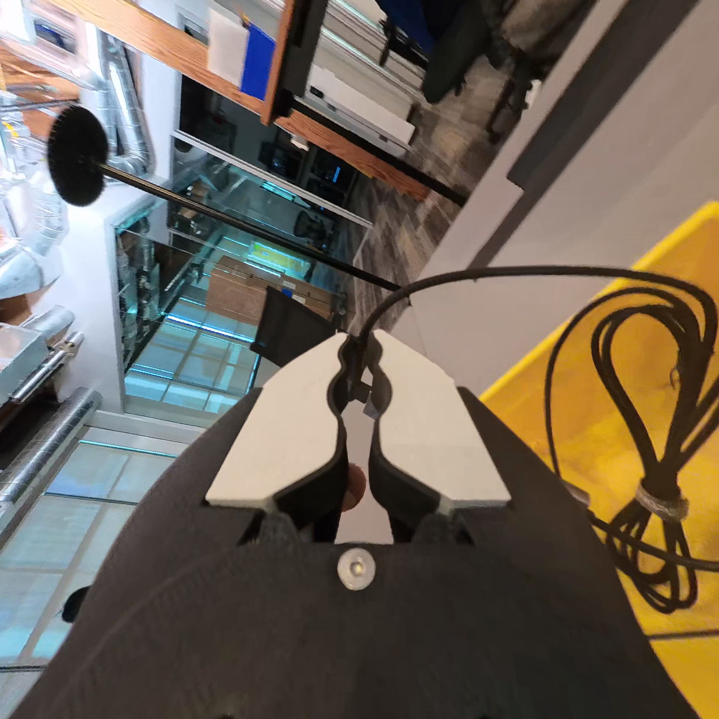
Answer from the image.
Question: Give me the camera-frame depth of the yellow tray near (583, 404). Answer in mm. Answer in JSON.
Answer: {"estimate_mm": 234}

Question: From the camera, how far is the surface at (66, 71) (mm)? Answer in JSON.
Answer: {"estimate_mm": 2075}

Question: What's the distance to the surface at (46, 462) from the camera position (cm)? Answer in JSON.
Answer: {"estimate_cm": 337.9}

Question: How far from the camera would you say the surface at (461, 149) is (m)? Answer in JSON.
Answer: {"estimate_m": 2.220}

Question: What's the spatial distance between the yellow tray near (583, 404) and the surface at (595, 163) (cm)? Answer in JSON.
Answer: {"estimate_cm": 27.9}

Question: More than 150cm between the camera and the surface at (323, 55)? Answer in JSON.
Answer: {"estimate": true}

